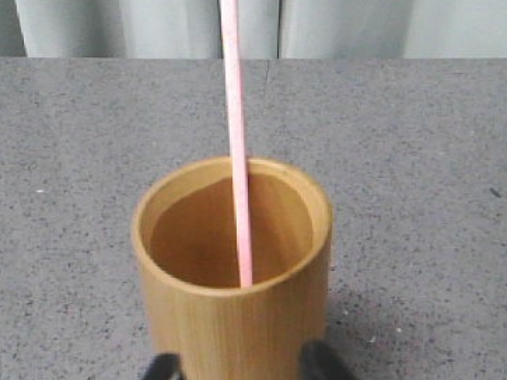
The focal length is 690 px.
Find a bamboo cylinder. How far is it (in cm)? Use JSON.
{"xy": [238, 338], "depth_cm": 25.6}
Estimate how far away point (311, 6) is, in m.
0.603
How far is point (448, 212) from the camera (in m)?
0.465
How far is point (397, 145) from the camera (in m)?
0.526
